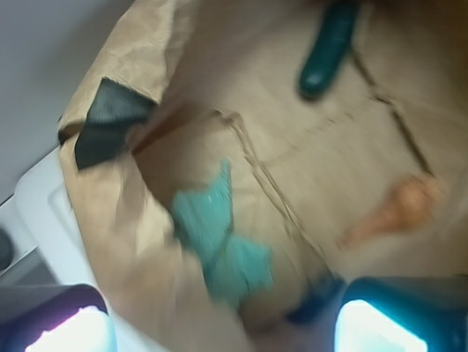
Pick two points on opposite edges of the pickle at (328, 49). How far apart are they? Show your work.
Actual size ≈ 2.2 cm
Opposite edges: (314, 44), (345, 57)
Apparent size = √((345 - 314)² + (57 - 44)²) = 34 px
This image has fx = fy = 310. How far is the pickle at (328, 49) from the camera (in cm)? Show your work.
Depth = focal length × actual size / apparent size = 310 × 2.2 / 34 = 20.1 cm
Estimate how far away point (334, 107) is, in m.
0.210
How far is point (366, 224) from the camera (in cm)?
20.7
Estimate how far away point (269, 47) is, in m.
0.210
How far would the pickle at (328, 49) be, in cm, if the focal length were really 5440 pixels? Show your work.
Depth = focal length × actual size / apparent size = 5440 × 2.2 / 34 = 352.0 cm
